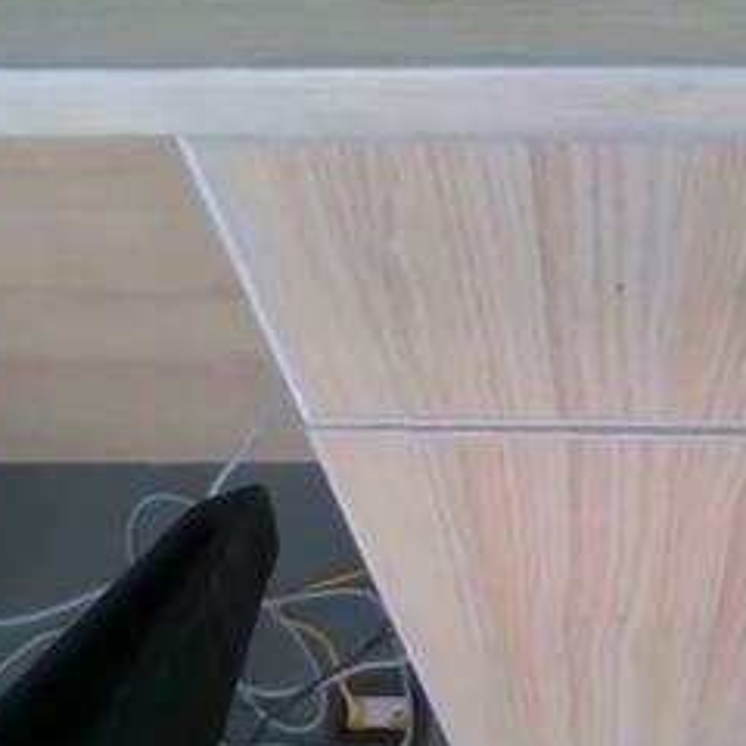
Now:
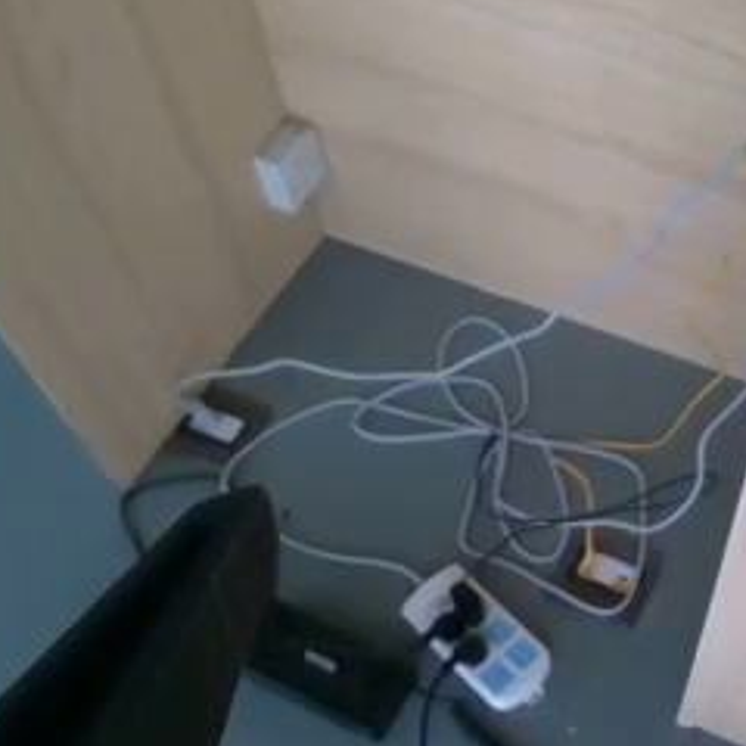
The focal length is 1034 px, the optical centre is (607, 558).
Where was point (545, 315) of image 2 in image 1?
[223, 466]
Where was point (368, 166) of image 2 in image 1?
out of view
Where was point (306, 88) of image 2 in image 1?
out of view
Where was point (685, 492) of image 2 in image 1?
hidden
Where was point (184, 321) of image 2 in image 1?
out of view
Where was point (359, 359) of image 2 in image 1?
[39, 586]
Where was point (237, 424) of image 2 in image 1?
out of view
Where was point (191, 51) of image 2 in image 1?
out of view
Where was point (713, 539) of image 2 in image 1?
hidden
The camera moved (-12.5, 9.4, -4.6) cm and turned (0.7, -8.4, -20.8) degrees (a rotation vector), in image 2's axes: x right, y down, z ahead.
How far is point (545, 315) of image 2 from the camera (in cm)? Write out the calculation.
Same point in image 1: (223, 466)
Lens distortion: small
Without the rotation = (223, 466) rotated by (-0.7, 8.4, 20.8) degrees = (437, 383)
Disparity in x = 437 − 545 = -108 px
Pixels from centre = 437 − 607 = -170 px
Depth = (focal length × move right − pixels from centre × move ahead) / disparity = (1034 × (-12.5) − (-170) × (-4.6)) / (-108) = (-12925 − 782) / (-108) = -13707 / (-108) = 126.9 cm
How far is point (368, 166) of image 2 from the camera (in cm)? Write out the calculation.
Same point in image 1: out of view, so can't triangulate
Depth ≈ 119.6 cm
